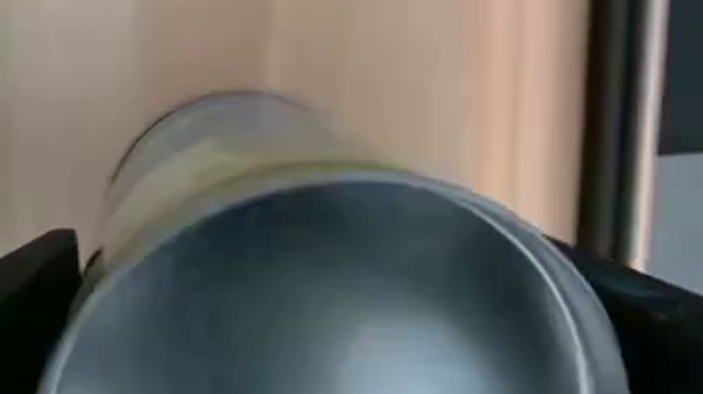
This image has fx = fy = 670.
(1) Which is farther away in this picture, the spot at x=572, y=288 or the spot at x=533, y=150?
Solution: the spot at x=533, y=150
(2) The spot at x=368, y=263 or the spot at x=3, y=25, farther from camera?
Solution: the spot at x=3, y=25
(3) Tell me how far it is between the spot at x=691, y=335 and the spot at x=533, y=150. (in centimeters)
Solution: 27.3 centimetres
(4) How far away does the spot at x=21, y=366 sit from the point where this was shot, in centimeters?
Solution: 8.0 centimetres
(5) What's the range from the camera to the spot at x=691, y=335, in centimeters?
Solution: 7.8 centimetres
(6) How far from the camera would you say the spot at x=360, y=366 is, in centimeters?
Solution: 8.6 centimetres
